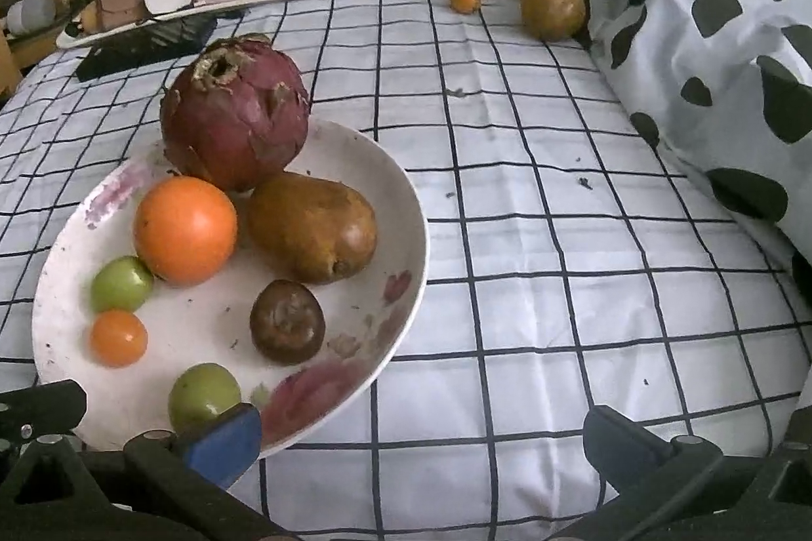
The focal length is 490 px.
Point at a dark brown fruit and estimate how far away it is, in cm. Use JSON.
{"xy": [287, 322], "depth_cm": 19.4}
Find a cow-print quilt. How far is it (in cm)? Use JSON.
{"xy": [791, 63], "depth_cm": 24.2}
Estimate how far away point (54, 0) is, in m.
0.635
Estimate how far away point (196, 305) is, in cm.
22.0
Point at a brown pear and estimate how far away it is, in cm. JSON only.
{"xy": [312, 226], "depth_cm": 20.0}
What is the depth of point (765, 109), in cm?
23.5
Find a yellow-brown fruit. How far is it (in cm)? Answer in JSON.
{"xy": [553, 10], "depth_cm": 34.4}
